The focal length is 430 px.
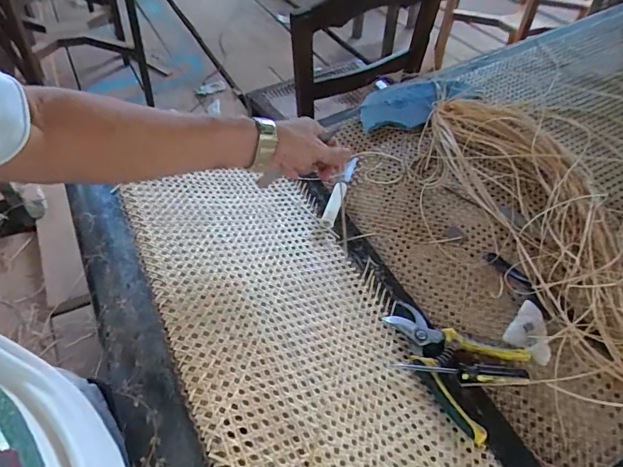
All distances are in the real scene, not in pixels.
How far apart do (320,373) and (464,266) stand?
0.293 meters

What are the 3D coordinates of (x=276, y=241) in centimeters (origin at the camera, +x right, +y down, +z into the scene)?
(-5.2, 1.2, 64.0)

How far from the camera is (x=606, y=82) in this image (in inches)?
36.01

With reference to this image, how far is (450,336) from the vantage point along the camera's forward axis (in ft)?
1.848

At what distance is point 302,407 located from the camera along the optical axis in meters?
0.449

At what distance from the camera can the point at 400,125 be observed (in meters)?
0.848

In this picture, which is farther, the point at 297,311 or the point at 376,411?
the point at 297,311

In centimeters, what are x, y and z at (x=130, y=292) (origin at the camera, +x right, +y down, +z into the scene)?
(-20.8, 6.7, 49.0)

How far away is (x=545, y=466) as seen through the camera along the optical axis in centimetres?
48.2

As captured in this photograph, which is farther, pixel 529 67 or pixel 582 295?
pixel 529 67

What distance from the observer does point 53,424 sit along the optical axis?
0.849 feet

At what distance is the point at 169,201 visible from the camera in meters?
0.616

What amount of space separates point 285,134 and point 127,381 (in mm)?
321

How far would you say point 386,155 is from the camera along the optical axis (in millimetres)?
815

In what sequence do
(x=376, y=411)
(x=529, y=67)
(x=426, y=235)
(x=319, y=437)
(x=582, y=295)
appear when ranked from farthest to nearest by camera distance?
1. (x=529, y=67)
2. (x=426, y=235)
3. (x=582, y=295)
4. (x=376, y=411)
5. (x=319, y=437)

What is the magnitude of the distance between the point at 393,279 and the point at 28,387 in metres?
0.487

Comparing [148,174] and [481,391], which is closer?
[148,174]

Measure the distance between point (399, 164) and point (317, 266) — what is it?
28.7 cm

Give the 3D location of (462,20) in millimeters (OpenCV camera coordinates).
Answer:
(830, -1175, 2356)

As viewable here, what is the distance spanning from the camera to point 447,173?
753 mm

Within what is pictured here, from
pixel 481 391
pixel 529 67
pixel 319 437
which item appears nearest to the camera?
pixel 319 437

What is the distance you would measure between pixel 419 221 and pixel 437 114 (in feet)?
0.766

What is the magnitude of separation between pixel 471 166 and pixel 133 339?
23.67 inches
